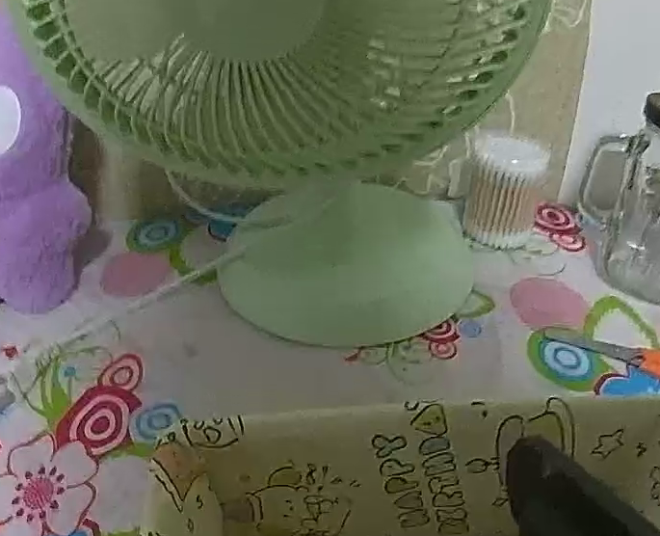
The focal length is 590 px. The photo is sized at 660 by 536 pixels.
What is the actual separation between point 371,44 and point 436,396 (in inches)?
7.65

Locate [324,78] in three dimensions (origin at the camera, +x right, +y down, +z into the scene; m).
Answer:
(-0.002, -0.074, 0.219)

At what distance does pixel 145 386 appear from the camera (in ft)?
1.087

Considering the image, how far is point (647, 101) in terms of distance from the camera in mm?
343

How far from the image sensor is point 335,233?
381mm

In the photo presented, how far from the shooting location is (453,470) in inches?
7.91

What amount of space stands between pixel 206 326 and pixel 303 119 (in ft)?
0.594

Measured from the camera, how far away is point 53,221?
0.375 meters

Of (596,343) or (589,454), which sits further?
(596,343)

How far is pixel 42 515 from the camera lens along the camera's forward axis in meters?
0.261

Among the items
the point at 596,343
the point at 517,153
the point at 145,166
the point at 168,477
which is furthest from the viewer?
the point at 145,166

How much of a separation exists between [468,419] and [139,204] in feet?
1.224

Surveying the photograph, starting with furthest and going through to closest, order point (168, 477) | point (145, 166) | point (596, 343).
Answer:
point (145, 166), point (596, 343), point (168, 477)

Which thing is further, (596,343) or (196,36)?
(596,343)

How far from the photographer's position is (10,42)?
34.9 centimetres

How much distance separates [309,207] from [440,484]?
0.213 meters

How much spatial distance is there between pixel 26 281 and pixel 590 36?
45.8cm

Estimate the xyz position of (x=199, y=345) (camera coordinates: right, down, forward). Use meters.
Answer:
(-0.080, 0.046, 0.357)

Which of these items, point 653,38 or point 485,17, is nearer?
point 485,17

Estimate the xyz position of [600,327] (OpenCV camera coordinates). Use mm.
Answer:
(181, 30, 369)

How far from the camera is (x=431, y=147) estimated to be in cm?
26.8

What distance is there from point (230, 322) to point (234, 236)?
7.6 cm

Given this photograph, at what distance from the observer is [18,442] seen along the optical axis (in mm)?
299
